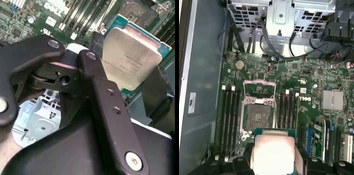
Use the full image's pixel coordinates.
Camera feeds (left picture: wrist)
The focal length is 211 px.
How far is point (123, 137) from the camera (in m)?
0.068
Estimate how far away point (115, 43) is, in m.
0.139
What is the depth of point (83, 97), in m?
0.091
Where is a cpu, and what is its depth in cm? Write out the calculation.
Location: (132, 57)
Endpoints: (103, 40), (151, 72)
Size in the image = √((151 − 103)² + (72 − 40)²) = 58 px
Physical size ≈ 4.1 cm
Distance from the camera = focal length × physical size / size in the image = 211 × 4.1 / 58 = 14.9 cm
